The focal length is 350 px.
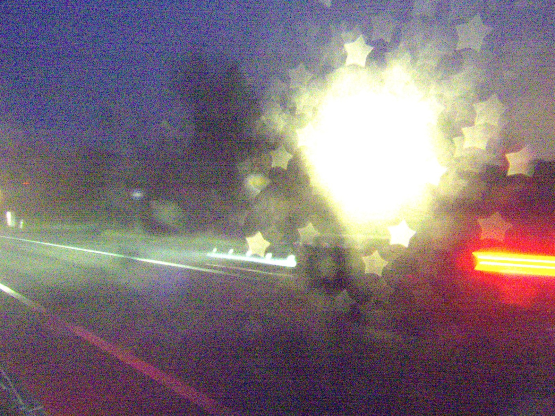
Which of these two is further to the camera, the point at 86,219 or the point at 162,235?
the point at 86,219

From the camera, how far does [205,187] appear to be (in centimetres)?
4102

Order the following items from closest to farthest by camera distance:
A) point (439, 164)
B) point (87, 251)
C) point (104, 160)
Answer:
point (87, 251) → point (104, 160) → point (439, 164)

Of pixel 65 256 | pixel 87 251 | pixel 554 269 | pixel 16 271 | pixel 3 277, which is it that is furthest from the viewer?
pixel 87 251

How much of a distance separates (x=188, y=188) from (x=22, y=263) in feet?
99.5

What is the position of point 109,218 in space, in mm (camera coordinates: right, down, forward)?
(-18119, 1106, 37531)

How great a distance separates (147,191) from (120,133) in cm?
2446

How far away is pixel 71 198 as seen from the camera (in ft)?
139

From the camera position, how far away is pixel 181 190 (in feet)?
132

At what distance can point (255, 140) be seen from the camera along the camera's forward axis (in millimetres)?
46043

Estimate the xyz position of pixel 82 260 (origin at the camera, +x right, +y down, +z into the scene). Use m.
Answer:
(-6.51, 1.69, 11.61)

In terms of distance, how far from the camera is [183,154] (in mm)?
37736

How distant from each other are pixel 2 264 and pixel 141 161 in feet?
126

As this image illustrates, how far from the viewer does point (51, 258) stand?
12.3m

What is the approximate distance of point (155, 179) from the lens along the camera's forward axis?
1643 inches

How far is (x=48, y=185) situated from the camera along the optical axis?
5754cm

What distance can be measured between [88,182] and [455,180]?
182 ft

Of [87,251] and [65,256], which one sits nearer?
[65,256]

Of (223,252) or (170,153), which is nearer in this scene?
(223,252)

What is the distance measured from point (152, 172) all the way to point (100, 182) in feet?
25.6

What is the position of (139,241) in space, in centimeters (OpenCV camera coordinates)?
(-776, 186, 1964)

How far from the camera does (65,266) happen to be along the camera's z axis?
10165 millimetres

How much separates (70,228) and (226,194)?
17.5m
